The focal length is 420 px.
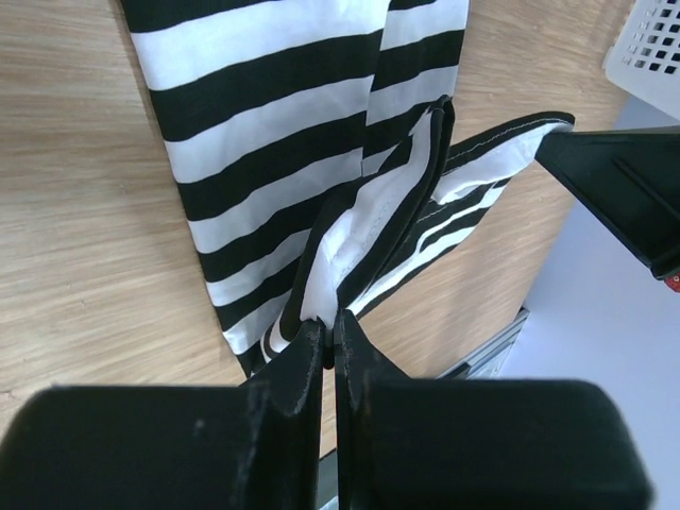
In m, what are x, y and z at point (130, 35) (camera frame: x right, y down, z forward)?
(-0.070, -0.074, 0.137)

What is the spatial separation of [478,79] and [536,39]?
7.2 cm

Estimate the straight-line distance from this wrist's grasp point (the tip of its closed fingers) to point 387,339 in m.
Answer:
0.263

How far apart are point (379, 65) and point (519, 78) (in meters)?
0.166

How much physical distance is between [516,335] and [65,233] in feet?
2.551

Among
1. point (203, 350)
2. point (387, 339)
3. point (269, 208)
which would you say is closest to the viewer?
point (269, 208)

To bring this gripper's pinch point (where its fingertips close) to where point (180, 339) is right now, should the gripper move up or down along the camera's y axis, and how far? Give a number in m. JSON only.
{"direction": "down", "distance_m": 0.025}

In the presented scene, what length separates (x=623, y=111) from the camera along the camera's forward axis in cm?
54.8

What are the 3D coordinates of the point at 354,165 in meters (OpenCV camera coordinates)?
(0.007, -0.052, 0.235)

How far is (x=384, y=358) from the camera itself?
3.61 inches

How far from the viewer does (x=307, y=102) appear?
7.70 inches

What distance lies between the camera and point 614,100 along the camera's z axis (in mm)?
502

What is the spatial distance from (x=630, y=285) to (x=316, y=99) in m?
0.640

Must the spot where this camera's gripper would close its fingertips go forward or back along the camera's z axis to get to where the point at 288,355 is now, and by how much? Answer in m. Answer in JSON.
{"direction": "back", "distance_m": 0.056}

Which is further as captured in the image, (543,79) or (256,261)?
(543,79)

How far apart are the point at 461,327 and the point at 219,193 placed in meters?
0.433

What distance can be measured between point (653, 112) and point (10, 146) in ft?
2.251

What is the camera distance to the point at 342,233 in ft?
0.492

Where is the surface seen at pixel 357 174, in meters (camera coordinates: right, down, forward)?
(0.009, -0.048, 0.241)

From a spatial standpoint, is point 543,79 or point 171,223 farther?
point 543,79

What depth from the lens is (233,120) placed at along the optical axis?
0.572ft

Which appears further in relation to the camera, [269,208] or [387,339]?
[387,339]

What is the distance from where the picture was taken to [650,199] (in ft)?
0.631

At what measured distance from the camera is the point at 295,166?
211 mm

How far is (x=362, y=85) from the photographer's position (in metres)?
0.210

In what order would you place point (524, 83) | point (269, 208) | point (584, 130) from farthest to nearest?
point (584, 130)
point (524, 83)
point (269, 208)

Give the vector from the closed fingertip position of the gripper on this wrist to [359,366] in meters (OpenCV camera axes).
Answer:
(0.007, 0.004, -0.063)
